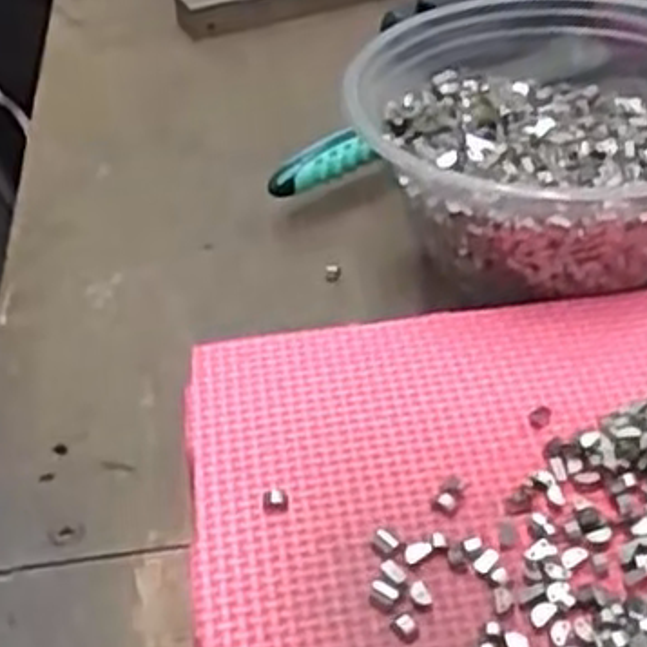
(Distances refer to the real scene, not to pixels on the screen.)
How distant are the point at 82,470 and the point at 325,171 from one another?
146 mm

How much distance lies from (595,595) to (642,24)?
0.23 metres

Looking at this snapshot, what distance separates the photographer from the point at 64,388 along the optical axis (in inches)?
14.21

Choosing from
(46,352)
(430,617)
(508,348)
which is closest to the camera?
(430,617)

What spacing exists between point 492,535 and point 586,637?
0.116 ft

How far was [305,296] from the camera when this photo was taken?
0.40 m

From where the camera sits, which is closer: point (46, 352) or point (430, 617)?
point (430, 617)

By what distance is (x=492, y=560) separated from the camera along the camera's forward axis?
27.2cm

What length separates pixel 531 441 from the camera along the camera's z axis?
0.30 meters

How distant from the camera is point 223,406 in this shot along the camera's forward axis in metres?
0.33

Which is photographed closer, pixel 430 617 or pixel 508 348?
pixel 430 617

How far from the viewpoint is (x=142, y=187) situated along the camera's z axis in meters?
0.45

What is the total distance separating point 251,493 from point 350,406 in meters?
0.04

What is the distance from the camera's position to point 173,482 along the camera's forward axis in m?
0.32

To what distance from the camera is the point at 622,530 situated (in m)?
0.28

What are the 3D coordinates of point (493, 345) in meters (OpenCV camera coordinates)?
(0.049, 0.006, 0.341)

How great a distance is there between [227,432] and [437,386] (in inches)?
2.30

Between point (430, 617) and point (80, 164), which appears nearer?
point (430, 617)

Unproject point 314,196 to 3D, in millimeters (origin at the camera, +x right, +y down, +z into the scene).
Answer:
(-3, -45, 427)

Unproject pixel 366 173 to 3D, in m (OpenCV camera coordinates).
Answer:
(0.016, -0.055, 0.438)

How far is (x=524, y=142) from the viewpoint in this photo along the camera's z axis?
0.37 meters

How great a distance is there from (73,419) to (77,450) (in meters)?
0.01

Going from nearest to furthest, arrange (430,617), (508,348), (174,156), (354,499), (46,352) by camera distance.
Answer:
1. (430,617)
2. (354,499)
3. (508,348)
4. (46,352)
5. (174,156)
